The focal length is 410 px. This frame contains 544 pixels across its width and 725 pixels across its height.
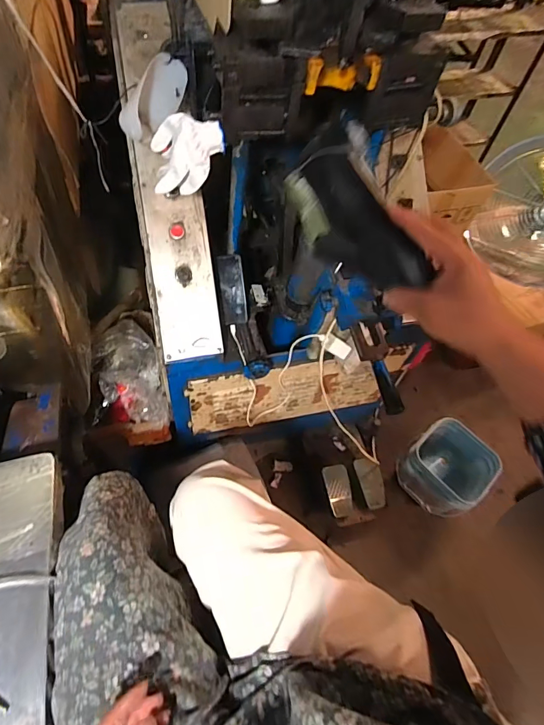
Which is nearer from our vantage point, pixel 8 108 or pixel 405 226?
pixel 405 226

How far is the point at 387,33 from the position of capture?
585mm

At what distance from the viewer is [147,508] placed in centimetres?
75.3

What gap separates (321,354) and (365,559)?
727 millimetres

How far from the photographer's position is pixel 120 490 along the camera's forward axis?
669mm

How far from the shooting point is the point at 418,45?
61.7 centimetres

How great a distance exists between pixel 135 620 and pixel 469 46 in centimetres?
265.9

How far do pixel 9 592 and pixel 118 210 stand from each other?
1.44 metres

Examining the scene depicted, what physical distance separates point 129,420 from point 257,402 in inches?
13.08

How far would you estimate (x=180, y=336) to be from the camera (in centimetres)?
85.0

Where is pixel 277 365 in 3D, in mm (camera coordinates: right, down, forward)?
(8, 0, 977)

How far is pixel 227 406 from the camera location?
42.13 inches

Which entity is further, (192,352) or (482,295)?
(192,352)

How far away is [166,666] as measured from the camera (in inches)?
19.08

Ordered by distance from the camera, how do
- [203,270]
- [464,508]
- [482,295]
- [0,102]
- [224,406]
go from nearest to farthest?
1. [482,295]
2. [0,102]
3. [203,270]
4. [224,406]
5. [464,508]

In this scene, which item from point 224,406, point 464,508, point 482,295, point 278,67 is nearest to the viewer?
point 482,295

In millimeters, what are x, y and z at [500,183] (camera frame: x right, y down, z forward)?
(826, -665, 1525)

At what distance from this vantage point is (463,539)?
128.2cm

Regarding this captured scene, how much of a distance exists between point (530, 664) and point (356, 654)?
988mm

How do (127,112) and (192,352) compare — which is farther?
(192,352)

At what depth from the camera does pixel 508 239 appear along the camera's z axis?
157.2 centimetres

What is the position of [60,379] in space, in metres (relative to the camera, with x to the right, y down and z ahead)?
(-0.404, 0.029, 0.755)

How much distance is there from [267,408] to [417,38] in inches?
33.90
